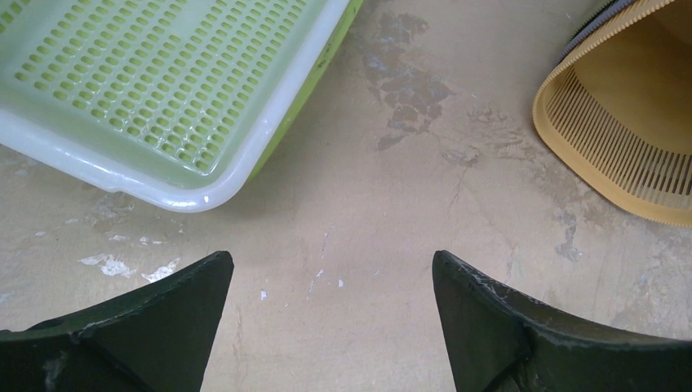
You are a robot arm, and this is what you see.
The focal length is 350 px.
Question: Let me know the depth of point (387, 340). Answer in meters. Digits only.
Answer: 0.333

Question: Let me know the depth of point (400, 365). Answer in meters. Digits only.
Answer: 0.332

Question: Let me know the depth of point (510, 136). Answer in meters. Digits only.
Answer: 0.411

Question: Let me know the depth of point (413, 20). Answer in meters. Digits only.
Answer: 0.407

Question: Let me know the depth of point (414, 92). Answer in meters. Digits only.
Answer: 0.389

